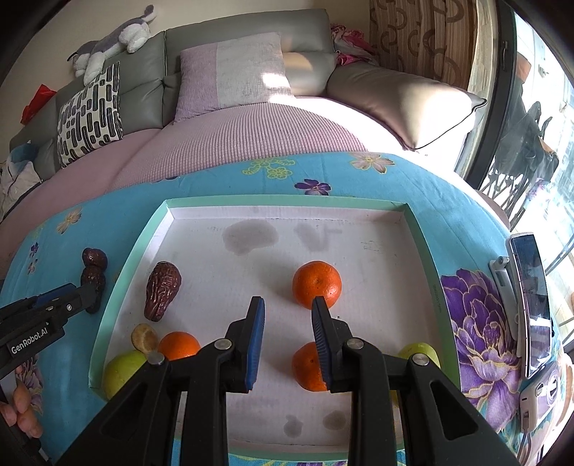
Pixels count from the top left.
- In this picture, how far from the camera is the spot at pixel 150,80?
- The spot at pixel 150,80 sits about 63.0 cm away.
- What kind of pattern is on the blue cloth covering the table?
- A floral pattern
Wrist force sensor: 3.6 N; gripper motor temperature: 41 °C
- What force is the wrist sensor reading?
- The wrist force sensor reads 3.6 N.
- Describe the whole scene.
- A tray with a green rim sits on a blue-covered table, holding orange, yellowish-green and brown items that look like fruit. Black gripper fingers reach in from the bottom, and a handheld device lies near the right edge. Behind the table is a grey and pink sofa with cushions and a plush toy on top.
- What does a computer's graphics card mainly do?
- It processes and produces the images shown on the screen.
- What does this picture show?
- A black gripper reaches over a pale tray of round and oval fruit on a table with a blue cloth.
